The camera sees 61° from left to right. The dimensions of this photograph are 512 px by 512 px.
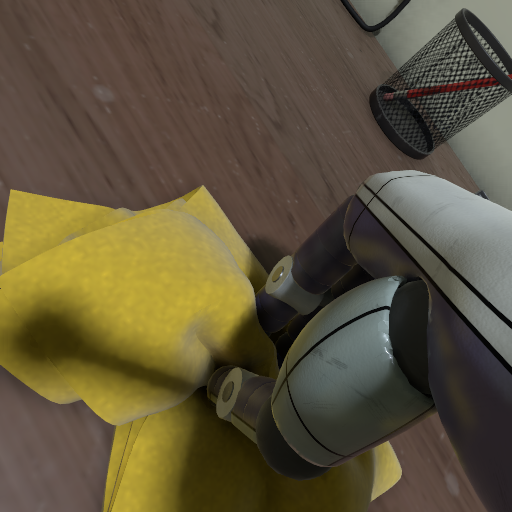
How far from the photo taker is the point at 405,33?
1.613 ft

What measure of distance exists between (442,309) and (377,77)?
1.421 feet

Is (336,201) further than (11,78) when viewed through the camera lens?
Yes

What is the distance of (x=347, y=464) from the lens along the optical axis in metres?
0.15

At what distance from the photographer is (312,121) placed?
1.069ft

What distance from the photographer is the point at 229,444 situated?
0.16 metres

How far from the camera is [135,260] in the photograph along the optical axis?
140mm

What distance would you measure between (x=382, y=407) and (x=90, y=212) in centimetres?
13.7

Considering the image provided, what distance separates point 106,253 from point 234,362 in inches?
2.34

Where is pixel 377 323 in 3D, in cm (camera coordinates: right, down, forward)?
(2.3, 1.3, 8.1)

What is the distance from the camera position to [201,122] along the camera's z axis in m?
0.25

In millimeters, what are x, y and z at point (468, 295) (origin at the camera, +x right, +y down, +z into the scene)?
(33, 6, 68)

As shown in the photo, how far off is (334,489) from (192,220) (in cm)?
10.7

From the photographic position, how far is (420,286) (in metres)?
0.08

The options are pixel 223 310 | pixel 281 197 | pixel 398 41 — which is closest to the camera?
pixel 223 310

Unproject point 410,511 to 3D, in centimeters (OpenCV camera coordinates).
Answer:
(7.5, 12.3, 21.0)

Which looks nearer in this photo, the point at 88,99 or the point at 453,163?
the point at 88,99

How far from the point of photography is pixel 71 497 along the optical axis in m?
0.13

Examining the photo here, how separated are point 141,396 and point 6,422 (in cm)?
4.1

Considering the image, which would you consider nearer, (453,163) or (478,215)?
(478,215)

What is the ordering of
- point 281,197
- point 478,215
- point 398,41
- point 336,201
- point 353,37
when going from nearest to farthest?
1. point 478,215
2. point 281,197
3. point 336,201
4. point 353,37
5. point 398,41

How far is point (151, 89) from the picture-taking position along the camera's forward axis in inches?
9.32

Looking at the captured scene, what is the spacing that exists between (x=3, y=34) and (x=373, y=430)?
22.0 cm
